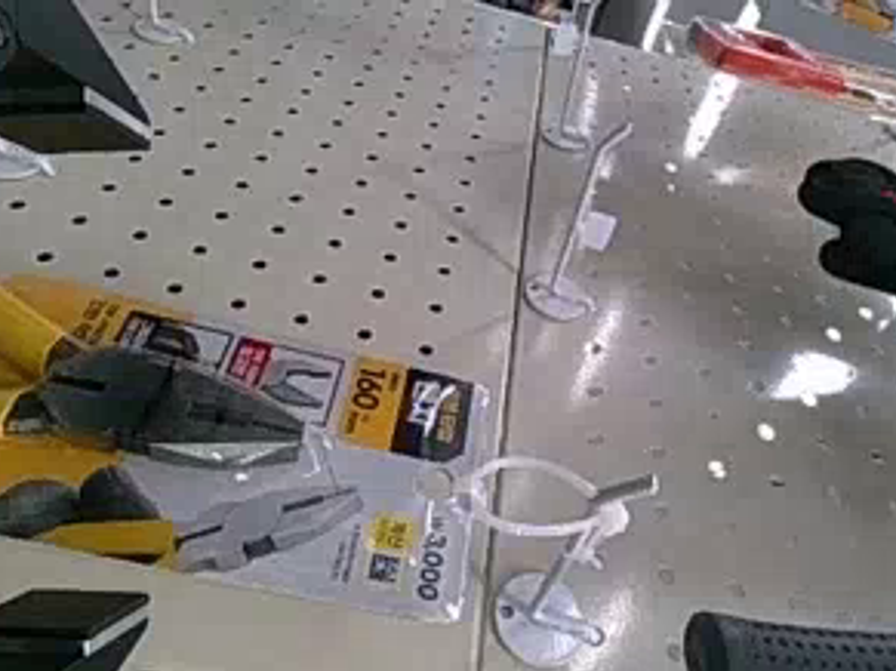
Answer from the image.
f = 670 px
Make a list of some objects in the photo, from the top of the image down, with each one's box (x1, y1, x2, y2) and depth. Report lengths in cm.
red handled tool: [690, 18, 850, 95], 38.8 cm
white metal hook: [523, 120, 634, 323], 34.8 cm

